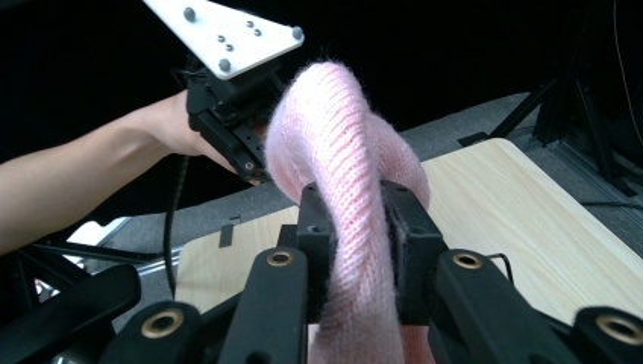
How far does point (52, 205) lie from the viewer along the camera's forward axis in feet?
1.06

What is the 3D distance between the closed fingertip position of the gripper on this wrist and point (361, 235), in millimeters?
33

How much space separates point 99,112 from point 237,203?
62.8cm

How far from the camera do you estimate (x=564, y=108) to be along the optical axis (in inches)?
48.92

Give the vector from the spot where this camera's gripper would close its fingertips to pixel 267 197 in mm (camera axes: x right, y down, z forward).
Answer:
(-240, 63, 1321)

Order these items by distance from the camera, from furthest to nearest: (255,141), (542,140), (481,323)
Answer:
(542,140), (255,141), (481,323)

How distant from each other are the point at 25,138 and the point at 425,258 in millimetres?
1293

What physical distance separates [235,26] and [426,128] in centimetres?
141.1

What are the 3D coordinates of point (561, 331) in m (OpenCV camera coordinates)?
(0.046, 0.028, 0.062)

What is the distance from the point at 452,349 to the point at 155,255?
1507 mm

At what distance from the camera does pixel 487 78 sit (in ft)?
4.21

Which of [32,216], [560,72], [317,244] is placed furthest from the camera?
[560,72]

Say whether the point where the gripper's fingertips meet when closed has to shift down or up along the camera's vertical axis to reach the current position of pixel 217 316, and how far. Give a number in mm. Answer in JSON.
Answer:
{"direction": "down", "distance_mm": 21}

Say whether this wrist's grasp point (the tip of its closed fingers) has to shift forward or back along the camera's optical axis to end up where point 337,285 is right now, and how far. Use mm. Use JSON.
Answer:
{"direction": "back", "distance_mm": 32}

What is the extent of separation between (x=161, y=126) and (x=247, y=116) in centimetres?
9.4

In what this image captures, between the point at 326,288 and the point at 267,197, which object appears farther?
the point at 267,197

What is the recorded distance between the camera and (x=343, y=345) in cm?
7.9

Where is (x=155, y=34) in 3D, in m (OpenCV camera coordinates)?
(-0.445, -0.397, 0.881)

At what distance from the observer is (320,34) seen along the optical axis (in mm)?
1022

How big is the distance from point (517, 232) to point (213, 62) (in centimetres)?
44.6

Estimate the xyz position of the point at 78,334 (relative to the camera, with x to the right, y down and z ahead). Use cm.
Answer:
(-33.3, 20.9, 44.8)

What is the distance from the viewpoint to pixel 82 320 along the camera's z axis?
17.68 inches

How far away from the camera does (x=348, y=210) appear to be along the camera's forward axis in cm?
8.2

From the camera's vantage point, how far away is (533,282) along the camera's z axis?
40.0 cm

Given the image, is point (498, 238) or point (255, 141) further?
point (498, 238)

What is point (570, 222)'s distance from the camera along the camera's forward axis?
0.44 meters
